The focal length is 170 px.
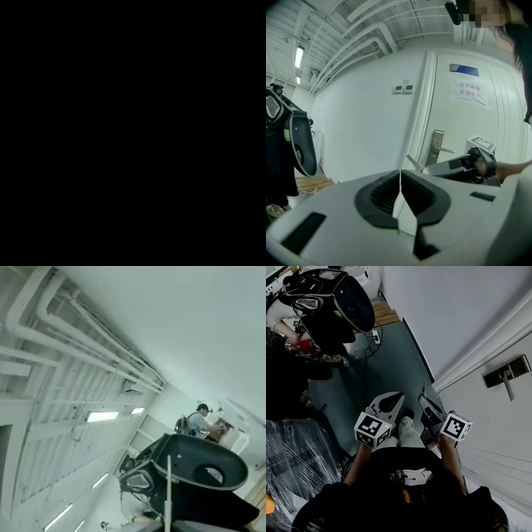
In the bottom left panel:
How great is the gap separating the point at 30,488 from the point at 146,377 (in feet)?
9.755

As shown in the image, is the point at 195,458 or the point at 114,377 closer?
the point at 195,458

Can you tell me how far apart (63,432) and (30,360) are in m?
1.457

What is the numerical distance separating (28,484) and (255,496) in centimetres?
320.6

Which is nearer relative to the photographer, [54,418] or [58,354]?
[58,354]

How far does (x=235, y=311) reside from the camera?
1.616ft

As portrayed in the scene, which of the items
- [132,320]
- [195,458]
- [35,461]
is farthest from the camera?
[35,461]

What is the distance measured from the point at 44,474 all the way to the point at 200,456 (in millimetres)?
2781

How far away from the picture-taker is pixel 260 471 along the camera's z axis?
1.690 m

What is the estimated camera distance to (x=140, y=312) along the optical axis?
3.671ft

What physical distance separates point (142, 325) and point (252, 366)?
908mm

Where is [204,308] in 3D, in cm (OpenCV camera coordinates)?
(26.1, -36.7, 61.2)

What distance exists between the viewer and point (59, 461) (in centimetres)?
285.9

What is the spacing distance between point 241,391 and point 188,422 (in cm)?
134.4

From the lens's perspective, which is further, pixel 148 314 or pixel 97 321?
pixel 97 321

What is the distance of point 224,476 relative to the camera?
2.260 ft

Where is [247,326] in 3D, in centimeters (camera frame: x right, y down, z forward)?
(38.6, -27.9, 51.4)

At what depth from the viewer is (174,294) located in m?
0.663

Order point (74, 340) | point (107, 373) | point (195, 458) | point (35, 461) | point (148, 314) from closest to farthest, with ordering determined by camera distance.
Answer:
point (195, 458) < point (148, 314) < point (74, 340) < point (35, 461) < point (107, 373)

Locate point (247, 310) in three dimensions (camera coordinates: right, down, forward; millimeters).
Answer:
(336, -297, 445)

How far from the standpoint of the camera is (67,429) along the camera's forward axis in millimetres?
2609

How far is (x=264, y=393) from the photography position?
3.125ft

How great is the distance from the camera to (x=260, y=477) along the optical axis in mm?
1556
